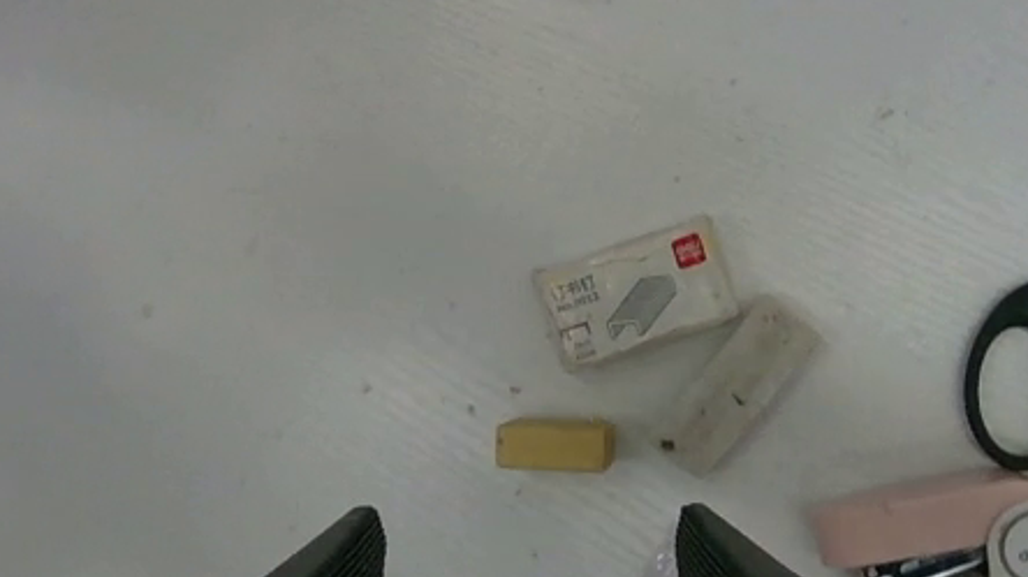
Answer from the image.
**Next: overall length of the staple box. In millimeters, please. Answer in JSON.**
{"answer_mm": 52}

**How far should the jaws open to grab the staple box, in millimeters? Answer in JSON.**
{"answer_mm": 30}

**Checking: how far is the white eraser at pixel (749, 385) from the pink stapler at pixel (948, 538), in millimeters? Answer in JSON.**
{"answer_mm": 66}

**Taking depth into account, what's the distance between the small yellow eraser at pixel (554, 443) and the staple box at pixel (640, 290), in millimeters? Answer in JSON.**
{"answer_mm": 50}

